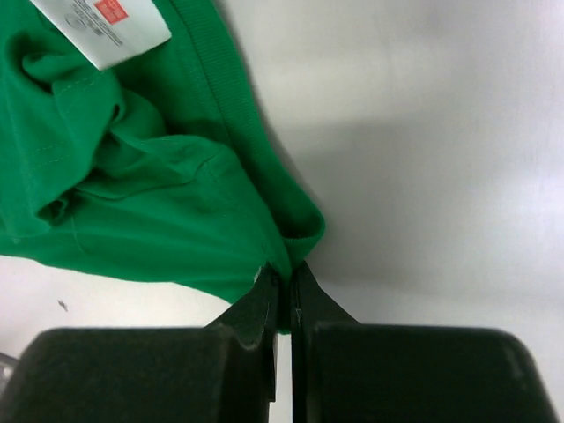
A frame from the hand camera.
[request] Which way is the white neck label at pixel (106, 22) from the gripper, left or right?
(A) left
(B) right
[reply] (A)
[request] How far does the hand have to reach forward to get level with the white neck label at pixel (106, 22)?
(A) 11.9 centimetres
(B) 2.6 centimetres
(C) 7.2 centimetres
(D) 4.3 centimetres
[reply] (D)
